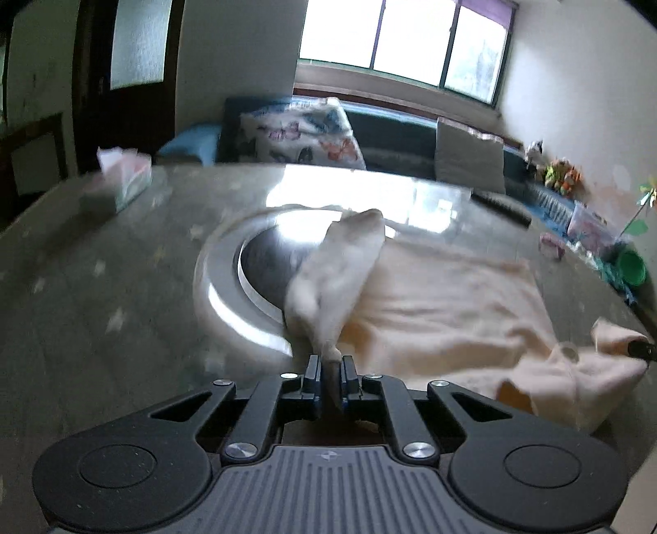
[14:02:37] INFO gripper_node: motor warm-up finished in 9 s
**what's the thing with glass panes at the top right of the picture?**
a window

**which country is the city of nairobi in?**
nairobi is in kenya.

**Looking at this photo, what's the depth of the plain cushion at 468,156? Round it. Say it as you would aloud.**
One hundred eighty centimetres

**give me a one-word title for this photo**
tabletop

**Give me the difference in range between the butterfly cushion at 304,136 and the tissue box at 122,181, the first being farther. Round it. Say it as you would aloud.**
One hundred eight centimetres

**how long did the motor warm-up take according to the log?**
the motor warm-up took 9 s.

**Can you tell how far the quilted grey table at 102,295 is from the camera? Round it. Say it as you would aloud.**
Twenty-five centimetres

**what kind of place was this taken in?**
a room in a home

